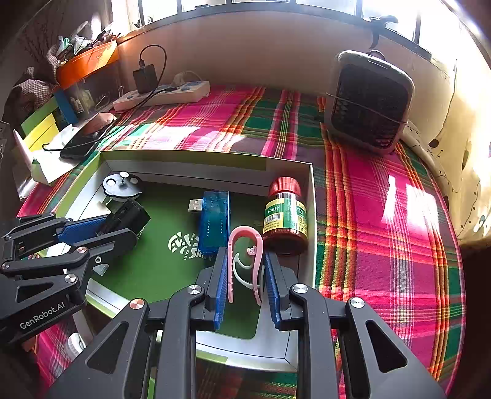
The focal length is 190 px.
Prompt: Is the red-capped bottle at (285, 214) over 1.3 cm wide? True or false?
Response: True

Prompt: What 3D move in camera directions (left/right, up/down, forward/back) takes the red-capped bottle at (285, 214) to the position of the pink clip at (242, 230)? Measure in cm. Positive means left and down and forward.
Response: +2.8, +1.1, +0.2

